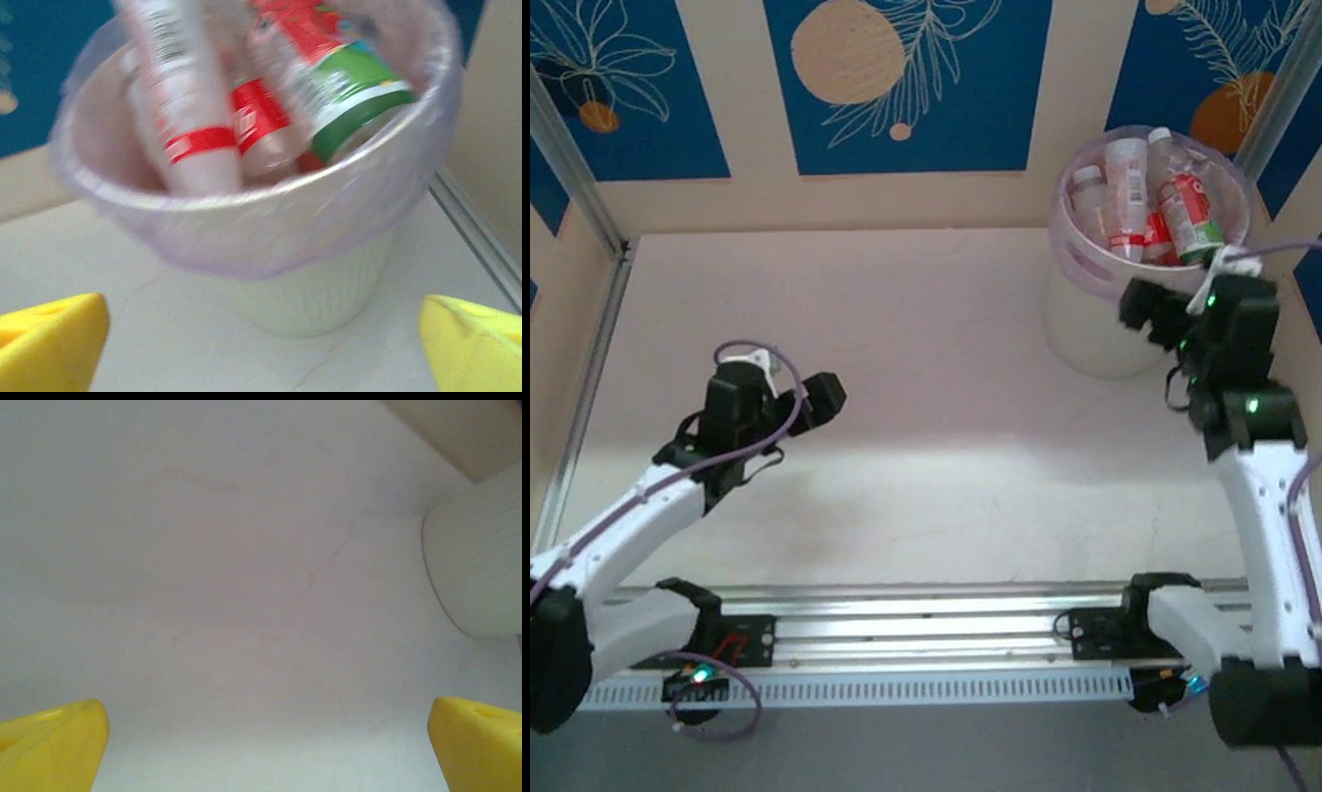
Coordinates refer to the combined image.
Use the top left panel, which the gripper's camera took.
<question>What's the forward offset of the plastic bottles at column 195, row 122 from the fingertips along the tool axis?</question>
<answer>Approximately 0.126 metres</answer>
